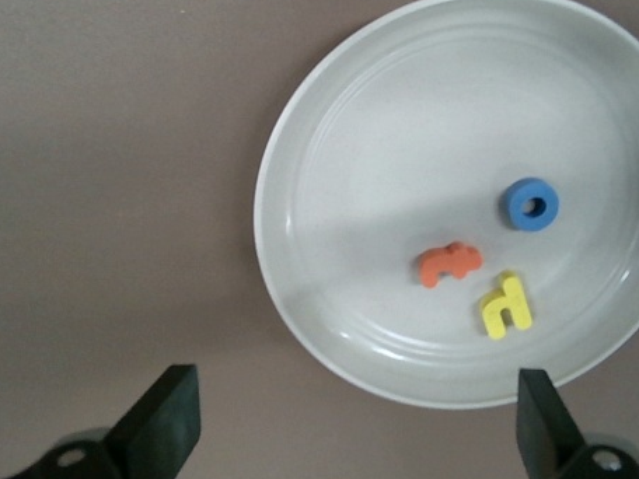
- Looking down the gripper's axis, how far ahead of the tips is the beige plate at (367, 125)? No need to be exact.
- I'd say 8 cm.
